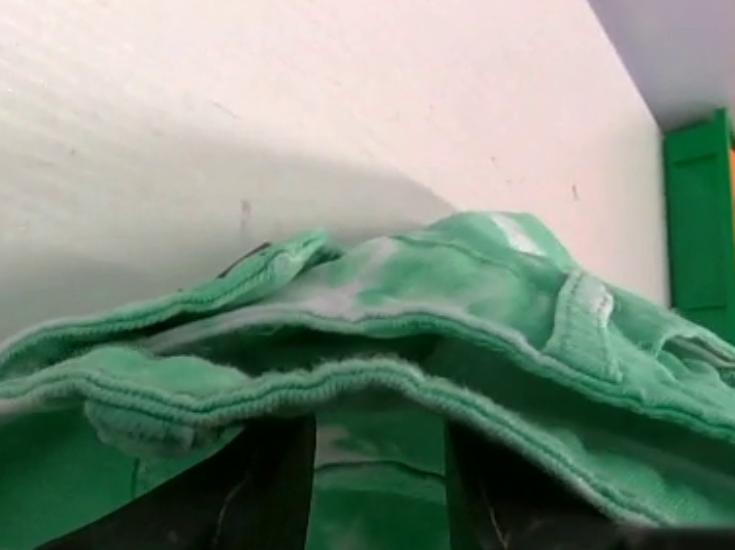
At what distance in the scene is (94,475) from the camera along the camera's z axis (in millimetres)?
151

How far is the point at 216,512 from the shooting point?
0.091 meters

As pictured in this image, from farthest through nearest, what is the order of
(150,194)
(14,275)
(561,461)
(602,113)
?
(602,113) → (150,194) → (14,275) → (561,461)

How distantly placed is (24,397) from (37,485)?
3.2 cm

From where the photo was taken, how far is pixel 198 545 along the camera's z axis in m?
0.081

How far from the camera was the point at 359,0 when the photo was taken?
0.974 ft

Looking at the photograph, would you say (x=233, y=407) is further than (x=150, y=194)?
No

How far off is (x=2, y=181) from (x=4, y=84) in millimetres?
22

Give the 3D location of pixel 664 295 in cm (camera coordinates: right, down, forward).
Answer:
(26.5, 1.8, 66.7)

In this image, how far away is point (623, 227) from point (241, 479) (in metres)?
0.524

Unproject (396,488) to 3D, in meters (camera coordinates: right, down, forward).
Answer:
(0.009, 0.066, 0.230)

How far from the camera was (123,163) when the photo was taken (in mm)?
191

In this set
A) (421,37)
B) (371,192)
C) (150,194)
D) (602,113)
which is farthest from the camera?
(602,113)

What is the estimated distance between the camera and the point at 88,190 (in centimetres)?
18.2

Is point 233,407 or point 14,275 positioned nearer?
point 233,407

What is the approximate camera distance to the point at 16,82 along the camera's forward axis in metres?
0.171

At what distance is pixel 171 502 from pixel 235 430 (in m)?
0.027

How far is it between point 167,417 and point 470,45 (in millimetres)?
308

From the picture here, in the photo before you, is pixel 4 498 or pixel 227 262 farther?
pixel 227 262

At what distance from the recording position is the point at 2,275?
0.161 metres

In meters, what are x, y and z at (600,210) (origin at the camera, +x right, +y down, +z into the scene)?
(0.164, -0.045, 0.532)

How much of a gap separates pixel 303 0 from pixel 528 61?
217 millimetres

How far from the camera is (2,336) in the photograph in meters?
0.159
